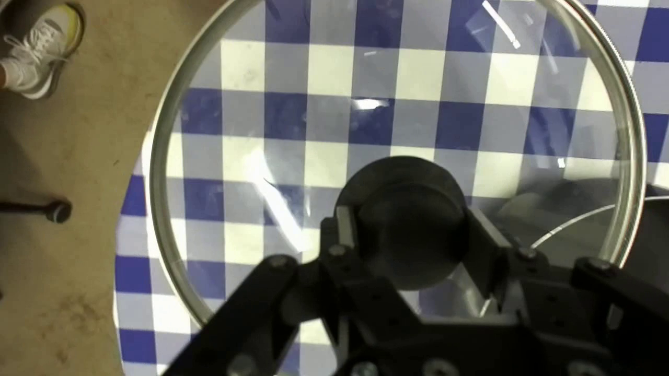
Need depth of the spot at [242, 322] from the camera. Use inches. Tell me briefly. The spot at [242, 322] sits about 3.7 in away.
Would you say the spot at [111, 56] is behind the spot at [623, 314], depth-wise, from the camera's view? yes
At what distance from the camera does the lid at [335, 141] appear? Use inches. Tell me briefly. Looks like 14.3 in.
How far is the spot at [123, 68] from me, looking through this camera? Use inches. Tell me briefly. About 44.3 in.
